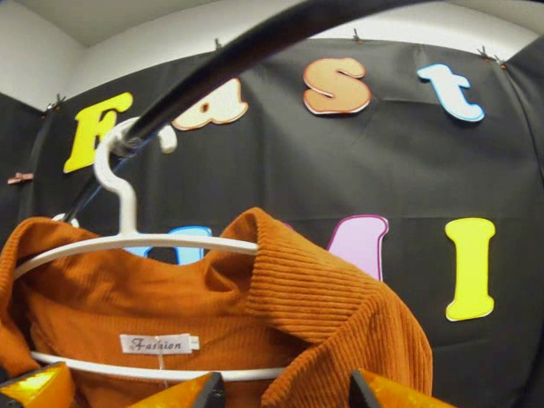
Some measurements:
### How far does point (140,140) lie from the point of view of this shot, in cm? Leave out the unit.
17.1

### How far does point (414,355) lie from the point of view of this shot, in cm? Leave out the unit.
15.0

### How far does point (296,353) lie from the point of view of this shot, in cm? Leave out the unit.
15.3

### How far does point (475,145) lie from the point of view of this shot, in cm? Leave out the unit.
68.9

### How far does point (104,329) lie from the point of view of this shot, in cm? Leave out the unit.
16.3

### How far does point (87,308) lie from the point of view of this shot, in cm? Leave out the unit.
16.9

